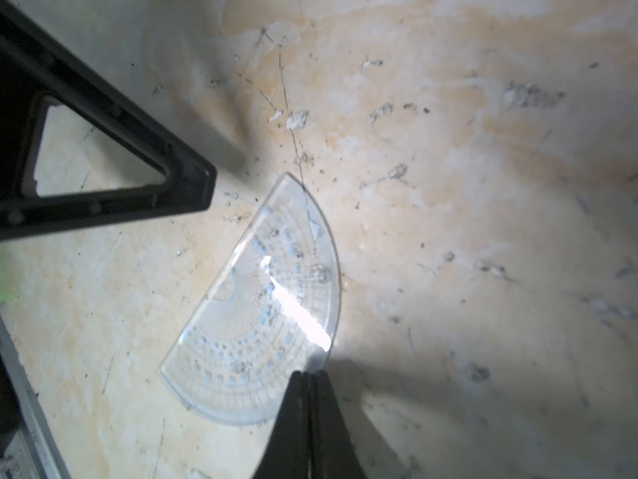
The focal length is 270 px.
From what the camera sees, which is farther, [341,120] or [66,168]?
[66,168]

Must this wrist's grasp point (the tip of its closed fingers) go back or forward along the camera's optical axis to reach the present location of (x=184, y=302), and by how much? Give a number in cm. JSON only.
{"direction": "forward", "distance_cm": 2.6}

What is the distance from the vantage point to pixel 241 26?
11.9 centimetres

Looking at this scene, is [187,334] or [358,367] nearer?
[358,367]

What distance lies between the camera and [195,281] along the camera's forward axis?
0.395 feet

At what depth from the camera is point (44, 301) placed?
0.524 ft

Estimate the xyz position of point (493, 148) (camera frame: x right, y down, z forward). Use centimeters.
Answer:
(5.3, -2.6, 8.4)

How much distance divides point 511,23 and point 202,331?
15.4 centimetres

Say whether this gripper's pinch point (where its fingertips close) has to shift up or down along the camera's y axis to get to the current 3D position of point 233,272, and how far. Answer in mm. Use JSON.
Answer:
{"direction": "up", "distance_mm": 35}

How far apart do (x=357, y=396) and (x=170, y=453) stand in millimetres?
94

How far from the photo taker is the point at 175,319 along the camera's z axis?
12.3 cm

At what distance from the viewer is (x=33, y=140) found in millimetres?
84

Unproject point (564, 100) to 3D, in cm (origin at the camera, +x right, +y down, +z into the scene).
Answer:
(7.0, -3.7, 7.9)

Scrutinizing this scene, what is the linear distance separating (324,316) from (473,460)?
0.190 ft

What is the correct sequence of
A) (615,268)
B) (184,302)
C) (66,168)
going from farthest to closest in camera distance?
(66,168) → (184,302) → (615,268)

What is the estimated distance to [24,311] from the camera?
0.167m

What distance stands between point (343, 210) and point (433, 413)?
67 millimetres

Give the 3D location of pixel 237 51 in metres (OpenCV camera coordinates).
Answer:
(-0.037, -0.080, 0.119)

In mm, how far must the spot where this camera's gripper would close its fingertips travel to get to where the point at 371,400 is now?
22

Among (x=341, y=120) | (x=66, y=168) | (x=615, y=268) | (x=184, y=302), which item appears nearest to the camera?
(x=615, y=268)

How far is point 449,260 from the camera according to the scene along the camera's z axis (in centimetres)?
8.7

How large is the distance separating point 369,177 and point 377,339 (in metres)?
0.052

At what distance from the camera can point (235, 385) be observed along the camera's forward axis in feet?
0.363

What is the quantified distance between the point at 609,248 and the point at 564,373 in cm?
3.3

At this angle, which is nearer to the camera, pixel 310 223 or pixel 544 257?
pixel 544 257

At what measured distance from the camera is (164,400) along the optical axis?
123 mm

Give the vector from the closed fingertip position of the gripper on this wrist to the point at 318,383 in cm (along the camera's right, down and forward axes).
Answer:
(0.3, -0.6, -1.0)
